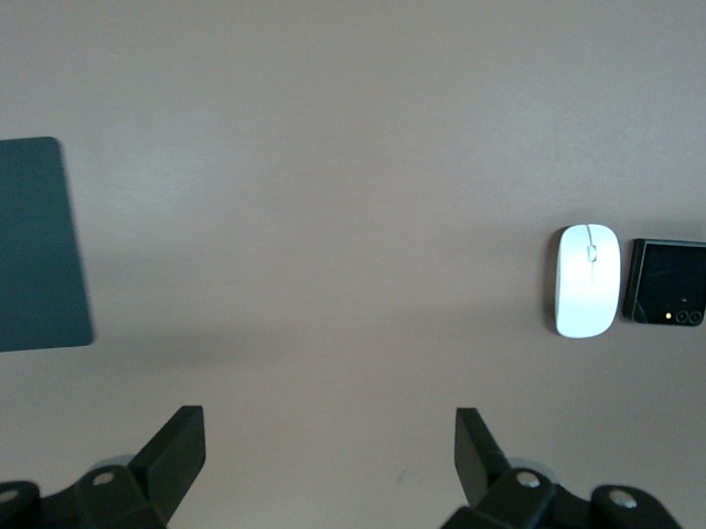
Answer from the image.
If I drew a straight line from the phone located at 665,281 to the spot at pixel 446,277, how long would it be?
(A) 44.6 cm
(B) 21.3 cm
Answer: (B)
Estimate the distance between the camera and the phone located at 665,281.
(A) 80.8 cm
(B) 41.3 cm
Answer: (B)
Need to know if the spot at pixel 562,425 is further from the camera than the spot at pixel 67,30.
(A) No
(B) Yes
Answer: (B)
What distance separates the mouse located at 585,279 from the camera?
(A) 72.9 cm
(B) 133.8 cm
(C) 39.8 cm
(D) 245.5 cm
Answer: (C)
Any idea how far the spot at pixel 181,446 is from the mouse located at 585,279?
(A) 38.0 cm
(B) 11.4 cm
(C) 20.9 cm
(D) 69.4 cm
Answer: (A)
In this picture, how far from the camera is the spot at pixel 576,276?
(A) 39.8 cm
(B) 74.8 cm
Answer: (A)
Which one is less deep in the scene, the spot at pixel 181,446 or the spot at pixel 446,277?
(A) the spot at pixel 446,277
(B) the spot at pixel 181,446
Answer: (B)
